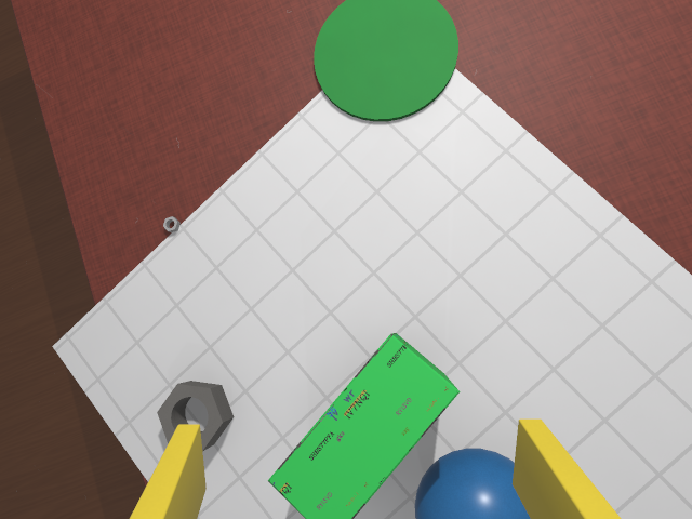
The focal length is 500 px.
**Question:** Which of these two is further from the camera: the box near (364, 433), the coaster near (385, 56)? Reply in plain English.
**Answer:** The farther one is the coaster.

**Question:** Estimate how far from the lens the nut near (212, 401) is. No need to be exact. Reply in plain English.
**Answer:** About 305 millimetres from the camera.

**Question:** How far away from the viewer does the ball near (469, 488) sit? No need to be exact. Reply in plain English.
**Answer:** Its depth is about 245 millimetres.

